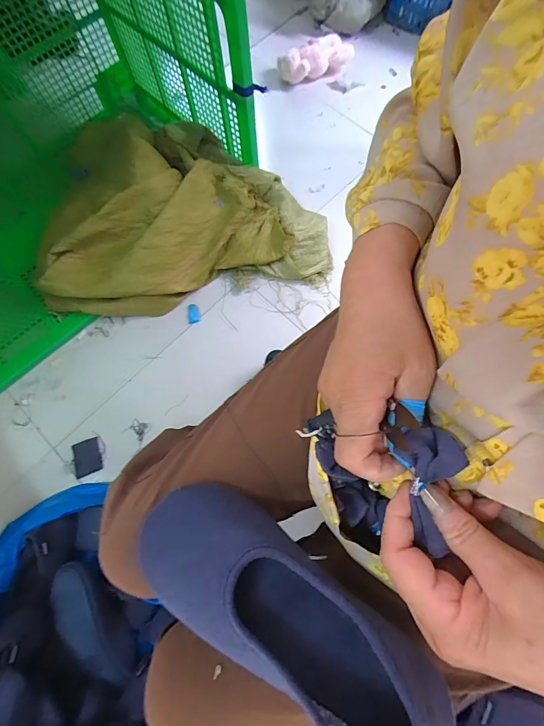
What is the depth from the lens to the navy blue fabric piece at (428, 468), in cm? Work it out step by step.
Edges: (412, 429), (444, 557)
True size across the line of sight ≈ 7.7 cm
Size in pixels = √((444 − 412)² + (557 − 429)²) = 132 px
Focal length ≈ 360 px
Distance = focal length × true size / size in pixels = 360 × 7.7 / 132 = 21.0 cm
